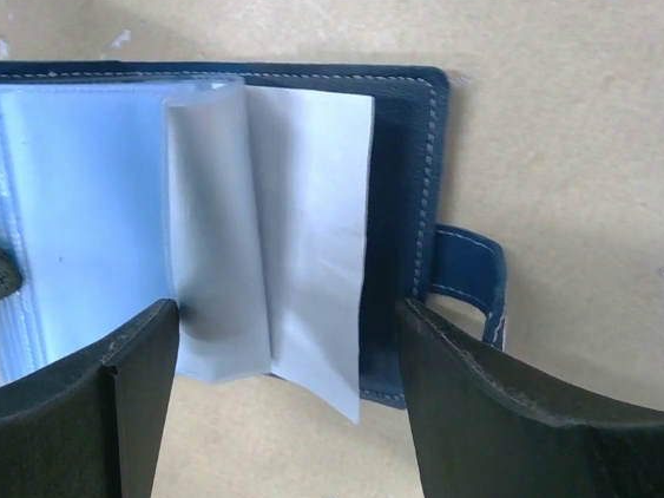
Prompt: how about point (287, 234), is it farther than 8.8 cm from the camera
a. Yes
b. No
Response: a

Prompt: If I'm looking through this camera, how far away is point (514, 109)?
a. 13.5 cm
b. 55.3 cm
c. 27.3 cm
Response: a

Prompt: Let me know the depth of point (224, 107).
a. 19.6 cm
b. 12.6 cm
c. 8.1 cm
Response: b

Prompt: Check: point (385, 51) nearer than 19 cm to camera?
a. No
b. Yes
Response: b

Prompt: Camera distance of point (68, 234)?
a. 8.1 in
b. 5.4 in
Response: b

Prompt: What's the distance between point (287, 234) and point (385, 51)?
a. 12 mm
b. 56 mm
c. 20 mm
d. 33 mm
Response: b

